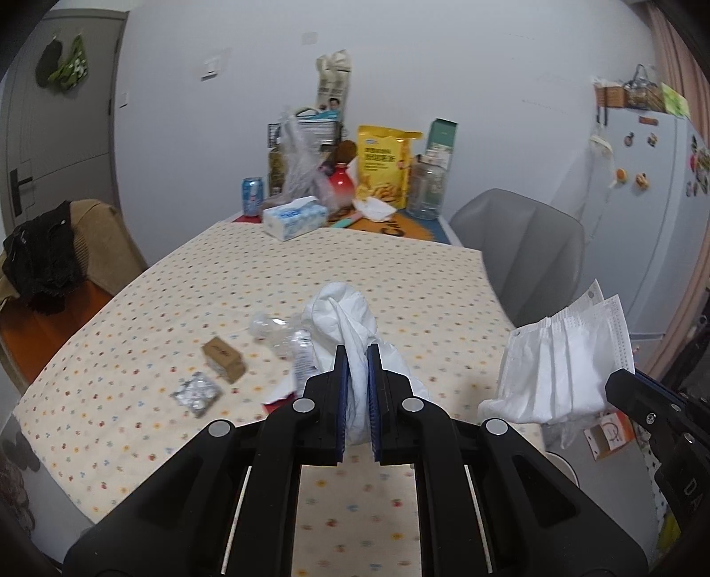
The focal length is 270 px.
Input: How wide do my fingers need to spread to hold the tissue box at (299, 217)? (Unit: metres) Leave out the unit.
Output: 0.079
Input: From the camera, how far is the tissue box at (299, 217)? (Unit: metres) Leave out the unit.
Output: 0.608
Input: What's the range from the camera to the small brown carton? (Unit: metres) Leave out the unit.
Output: 0.260
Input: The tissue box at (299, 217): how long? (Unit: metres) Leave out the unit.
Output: 0.161
